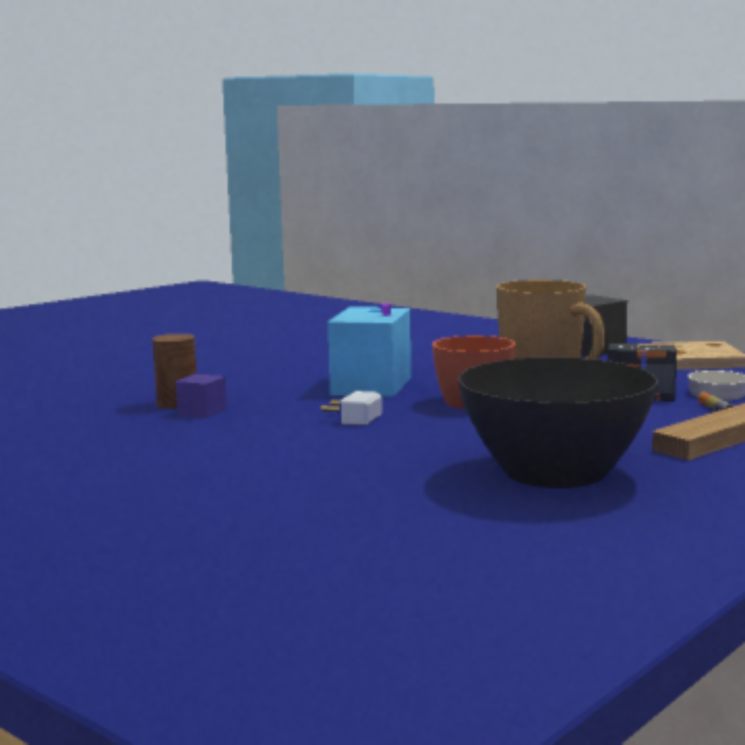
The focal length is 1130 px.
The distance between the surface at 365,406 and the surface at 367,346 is 103 mm.
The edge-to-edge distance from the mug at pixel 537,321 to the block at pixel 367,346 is 82 mm.
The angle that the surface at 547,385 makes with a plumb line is 21 degrees.
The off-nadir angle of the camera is 77 degrees.
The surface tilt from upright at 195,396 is 0 degrees.
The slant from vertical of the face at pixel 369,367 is 0 degrees.
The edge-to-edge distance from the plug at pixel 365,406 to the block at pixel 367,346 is 62 mm.
